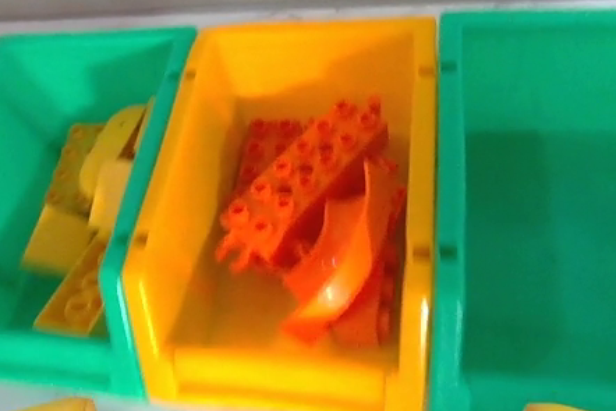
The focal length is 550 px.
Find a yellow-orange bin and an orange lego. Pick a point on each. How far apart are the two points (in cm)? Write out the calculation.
Yellow-orange bin: pixel (321, 60), depth ≈ 28.1 cm
Orange lego: pixel (321, 166), depth ≈ 27.3 cm
Gap across the image ≈ 5.5 cm
Depth gap = 28.1 - 27.3 = 0.8 cm
Total distance = √(gap across the image² + depth gap²) = √(5.5² + 0.8²) = 5.6 cm
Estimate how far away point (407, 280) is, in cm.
19.9
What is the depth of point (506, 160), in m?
0.300
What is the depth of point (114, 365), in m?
0.239
